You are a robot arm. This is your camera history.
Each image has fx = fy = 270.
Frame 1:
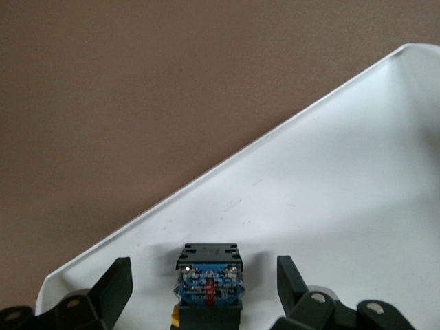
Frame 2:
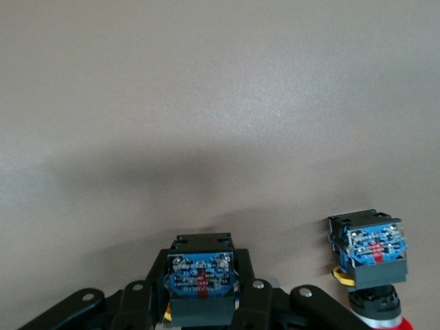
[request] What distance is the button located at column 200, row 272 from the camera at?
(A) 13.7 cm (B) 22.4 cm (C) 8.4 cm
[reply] (A)
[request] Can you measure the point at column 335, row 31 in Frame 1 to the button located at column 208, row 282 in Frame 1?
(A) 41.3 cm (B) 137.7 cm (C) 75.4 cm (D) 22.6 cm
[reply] (D)
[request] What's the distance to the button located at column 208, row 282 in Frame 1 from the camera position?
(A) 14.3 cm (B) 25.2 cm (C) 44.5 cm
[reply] (A)
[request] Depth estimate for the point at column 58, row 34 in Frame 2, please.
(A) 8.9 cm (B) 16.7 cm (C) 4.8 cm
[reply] (B)
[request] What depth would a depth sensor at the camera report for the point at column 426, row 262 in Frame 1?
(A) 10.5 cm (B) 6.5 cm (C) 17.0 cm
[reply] (C)
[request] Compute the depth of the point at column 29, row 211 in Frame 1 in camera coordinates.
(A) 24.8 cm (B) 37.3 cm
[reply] (A)
